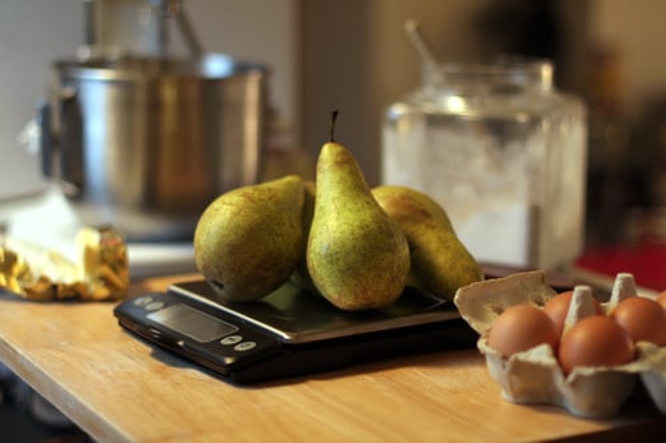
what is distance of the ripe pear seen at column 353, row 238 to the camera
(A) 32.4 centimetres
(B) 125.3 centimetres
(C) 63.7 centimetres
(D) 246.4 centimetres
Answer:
(B)
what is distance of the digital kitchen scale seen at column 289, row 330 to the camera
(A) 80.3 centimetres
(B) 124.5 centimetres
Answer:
(B)
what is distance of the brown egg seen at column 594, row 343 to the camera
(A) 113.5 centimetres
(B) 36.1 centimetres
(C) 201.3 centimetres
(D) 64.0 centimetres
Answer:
(A)
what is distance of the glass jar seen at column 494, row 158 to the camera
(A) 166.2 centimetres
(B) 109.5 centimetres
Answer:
(A)
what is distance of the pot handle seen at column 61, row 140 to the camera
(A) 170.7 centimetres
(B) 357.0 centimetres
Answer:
(A)
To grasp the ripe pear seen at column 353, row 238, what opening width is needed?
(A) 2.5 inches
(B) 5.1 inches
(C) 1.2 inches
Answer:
(A)
